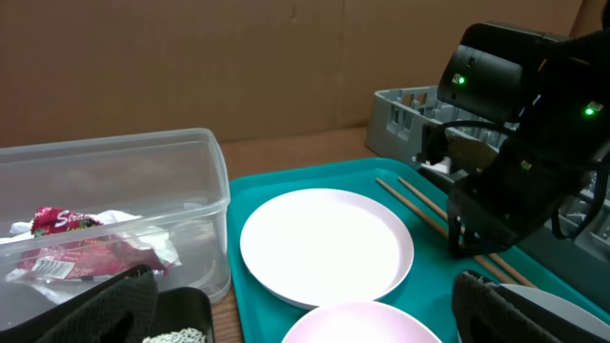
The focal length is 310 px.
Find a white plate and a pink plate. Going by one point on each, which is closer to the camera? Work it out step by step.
White plate: at (327, 242), depth ≈ 35.8 cm
Pink plate: at (365, 322), depth ≈ 23.3 cm
Compare the depths: 23.3 < 35.8
Answer: pink plate
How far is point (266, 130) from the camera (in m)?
0.626
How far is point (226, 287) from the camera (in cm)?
29.1
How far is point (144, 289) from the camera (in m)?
0.088
